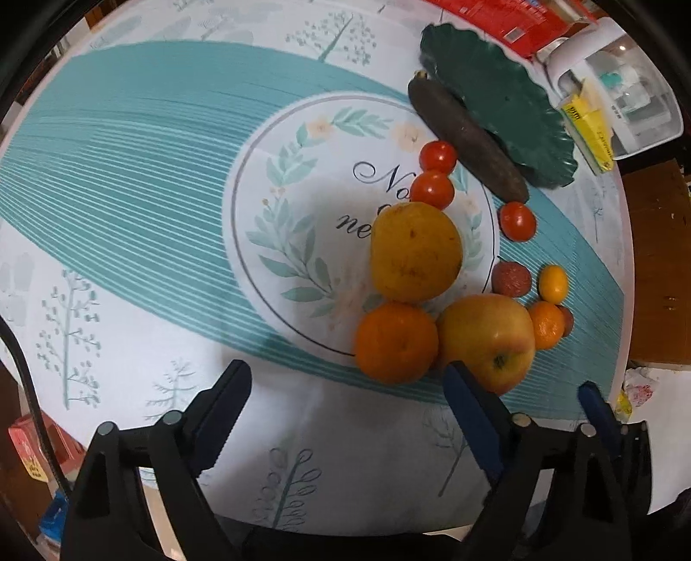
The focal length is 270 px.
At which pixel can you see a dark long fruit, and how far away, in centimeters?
(467, 142), 16.2 centimeters

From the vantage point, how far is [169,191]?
133mm

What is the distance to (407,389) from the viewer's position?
0.539 feet

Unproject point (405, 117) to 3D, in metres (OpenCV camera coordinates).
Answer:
(0.050, -0.141, 0.176)

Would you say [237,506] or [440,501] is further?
[440,501]

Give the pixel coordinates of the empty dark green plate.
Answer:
[496,96]

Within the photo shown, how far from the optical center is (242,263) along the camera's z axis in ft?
0.471

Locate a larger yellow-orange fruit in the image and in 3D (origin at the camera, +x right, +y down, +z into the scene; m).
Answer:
[414, 252], at (0.033, -0.019, 0.118)

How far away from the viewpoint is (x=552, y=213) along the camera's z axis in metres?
0.216

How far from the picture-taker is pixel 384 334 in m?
0.129

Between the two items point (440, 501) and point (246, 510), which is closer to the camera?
point (246, 510)

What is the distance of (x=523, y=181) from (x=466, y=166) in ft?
0.178

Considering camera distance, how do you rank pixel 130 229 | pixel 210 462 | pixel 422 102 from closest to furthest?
pixel 210 462, pixel 130 229, pixel 422 102

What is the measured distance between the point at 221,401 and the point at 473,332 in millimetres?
120

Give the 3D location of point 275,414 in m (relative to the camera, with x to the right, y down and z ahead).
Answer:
(-0.041, 0.073, 0.144)

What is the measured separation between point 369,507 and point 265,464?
8.9 cm

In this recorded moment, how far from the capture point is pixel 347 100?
0.165 m

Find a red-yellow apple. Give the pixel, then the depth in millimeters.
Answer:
[490, 341], 121 millimeters

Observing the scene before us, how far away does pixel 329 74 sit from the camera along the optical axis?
163 millimetres

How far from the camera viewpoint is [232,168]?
14.3cm

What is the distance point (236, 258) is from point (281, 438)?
0.112 meters
